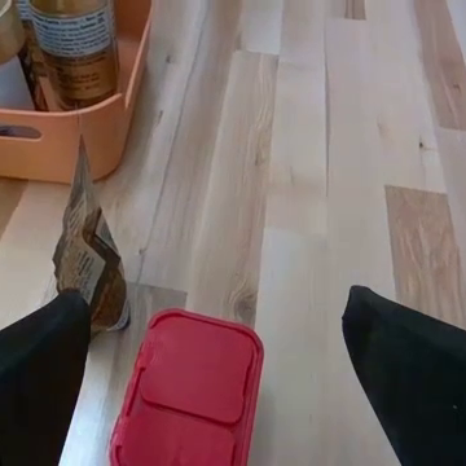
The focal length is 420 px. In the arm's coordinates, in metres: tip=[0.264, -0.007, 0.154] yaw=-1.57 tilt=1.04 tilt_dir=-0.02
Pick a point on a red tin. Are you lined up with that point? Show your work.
Red tin: pixel (189, 404)
Where the gripper would land if it went straight down: (200, 390)
Error right in the picture ≈ -0.004 m
Error up in the picture ≈ -0.005 m
Picture right, in the arm's axes = (cos(yaw), sin(yaw)) = (cos(-1.57), sin(-1.57)) = (0.001, -1.000)
Picture up, in the arm's axes = (-sin(yaw), cos(yaw)) = (1.000, 0.001)
Move = error right × picture right + error up × picture up = -0.004 × (0.001, -1.000) + (-0.005) × (1.000, 0.001) = (-0.005, 0.004) m
Target = tip + move = (0.264, -0.007) + (-0.005, 0.004) = (0.259, -0.003) m
Distance to move = √((-0.005)² + 0.004²) = 0.006 m
Lined up (within 0.02 m)? 0.006 < 0.02, so yes
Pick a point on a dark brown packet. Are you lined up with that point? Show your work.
Dark brown packet: pixel (89, 253)
Where the gripper would land if it went straight down: (200, 390)
Error right in the picture ≈ -0.052 m
Error up in the picture ≈ 0.073 m
Picture right, in the arm's axes = (cos(yaw), sin(yaw)) = (cos(-1.57), sin(-1.57)) = (0.001, -1.000)
Picture up, in the arm's axes = (-sin(yaw), cos(yaw)) = (1.000, 0.001)
Move = error right × picture right + error up × picture up = -0.052 × (0.001, -1.000) + 0.073 × (1.000, 0.001) = (0.073, 0.052) m
Target = tip + move = (0.264, -0.007) + (0.073, 0.052) = (0.337, 0.045) m
Distance to move = √(0.073² + 0.052²) = 0.090 m
Lined up (within 0.02 m)? 0.090 ≥ 0.02, so no
